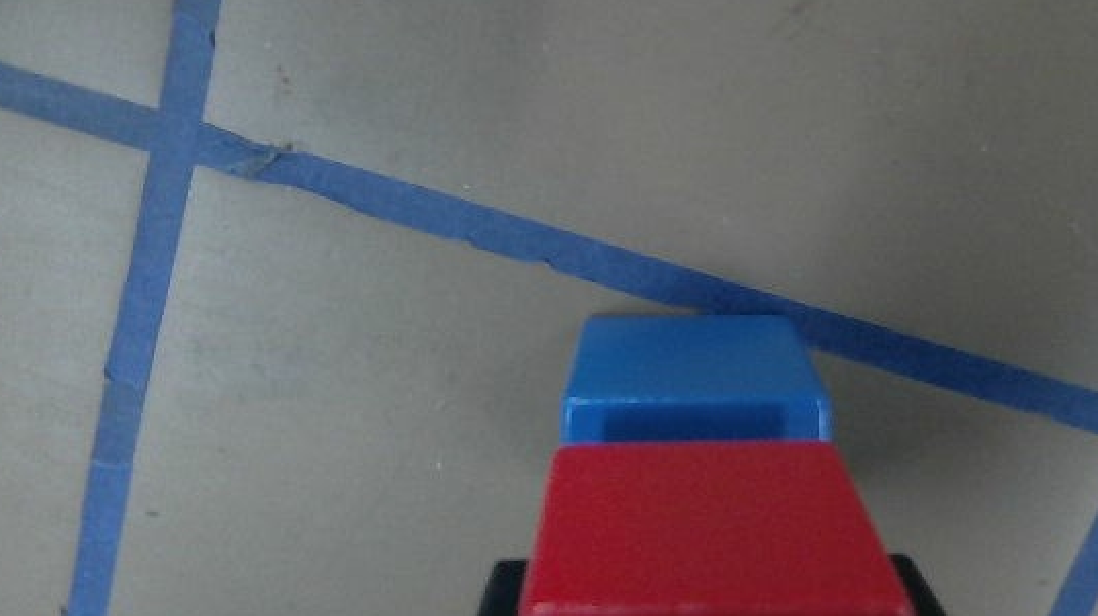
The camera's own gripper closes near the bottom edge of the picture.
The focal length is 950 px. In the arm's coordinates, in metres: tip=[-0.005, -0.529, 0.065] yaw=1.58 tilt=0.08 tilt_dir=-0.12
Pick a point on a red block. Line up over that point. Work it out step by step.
Red block: at (718, 612)
Going straight down, the gripper lands at: (684, 459)
Error right in the picture ≈ 0.000 m
Error up in the picture ≈ 0.021 m, ignoring height (the point only appears below the landing spot because of the viewpoint)
Picture right, in the arm's axes = (cos(yaw), sin(yaw)) = (cos(1.58), sin(1.58)) = (-0.009, 1.000)
Picture up, in the arm's axes = (-sin(yaw), cos(yaw)) = (-1.000, -0.009)
Move = error right * picture right + error up * picture up = 0.000 * (-0.009, 1.000) + 0.021 * (-1.000, -0.009) = (-0.021, 0.000) m
Goal = tip + move = (-0.005, -0.529) + (-0.021, 0.000) = (-0.026, -0.529) m
Distance to move = sqrt((-0.021)^2 + 0.000^2) = 0.021 m
Lined up to begin with (within 0.02 m)? 0.021 >= 0.02, so no
